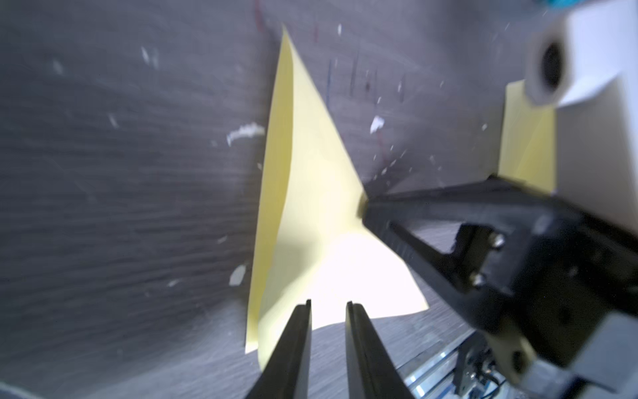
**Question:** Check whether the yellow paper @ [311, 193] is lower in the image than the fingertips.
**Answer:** No.

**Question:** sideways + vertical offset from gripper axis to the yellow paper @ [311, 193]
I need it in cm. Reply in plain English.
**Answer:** You'd move 0.6 cm to the left and 3.7 cm up.

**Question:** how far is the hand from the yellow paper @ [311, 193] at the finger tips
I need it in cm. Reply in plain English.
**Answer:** roughly 5.4 cm

